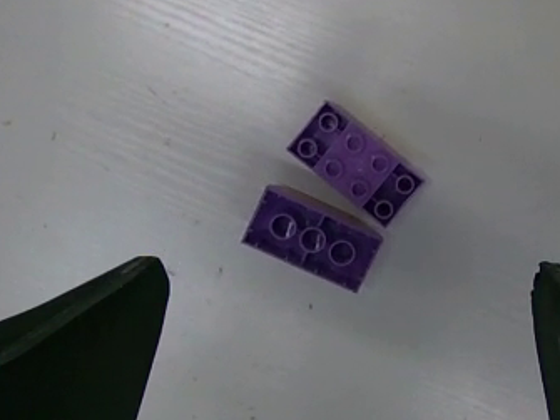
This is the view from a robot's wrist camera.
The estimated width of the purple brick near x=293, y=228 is 0.03 m.
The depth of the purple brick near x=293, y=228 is 0.32 m.
